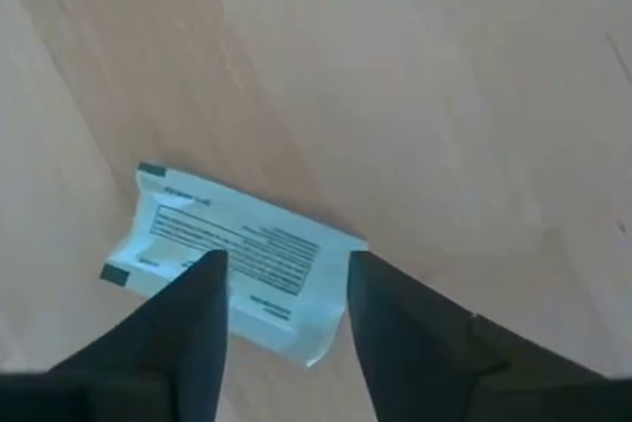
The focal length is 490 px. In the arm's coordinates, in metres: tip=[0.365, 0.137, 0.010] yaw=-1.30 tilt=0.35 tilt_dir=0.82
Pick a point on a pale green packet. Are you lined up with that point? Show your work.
Pale green packet: at (195, 217)
Where the gripper would land: (300, 268)
Offset right in the picture ≈ -0.026 m
Offset up in the picture ≈ 0.012 m
Picture right, in the arm's axes = (cos(yaw), sin(yaw)) = (cos(-1.30), sin(-1.30)) = (0.267, -0.964)
Picture up, in the arm's axes = (-sin(yaw), cos(yaw)) = (0.964, 0.267)
Move = offset right * picture right + offset up * picture up = -0.026 * (0.267, -0.964) + 0.012 * (0.964, 0.267) = (0.005, 0.028) m
Goal = tip + move = (0.365, 0.137) + (0.005, 0.028) = (0.370, 0.165) m
Length of the move = sqrt(0.005^2 + 0.028^2) = 0.028 m
Lined up (within 0.02 m)? 0.028 >= 0.02, so no
